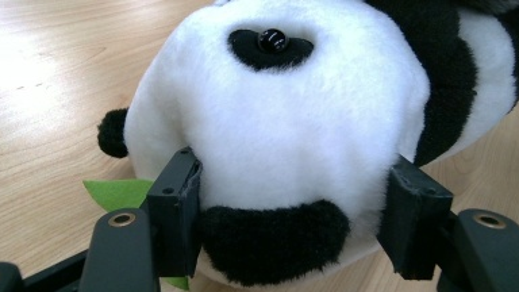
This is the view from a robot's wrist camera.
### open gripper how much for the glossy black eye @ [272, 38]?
The span of the glossy black eye @ [272, 38] from edge to edge is 1.0 cm.

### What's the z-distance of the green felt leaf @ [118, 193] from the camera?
The distance between the lens and the green felt leaf @ [118, 193] is 13.1 cm.

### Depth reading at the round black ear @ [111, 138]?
Seen from the camera, the round black ear @ [111, 138] lies at a depth of 15.8 cm.

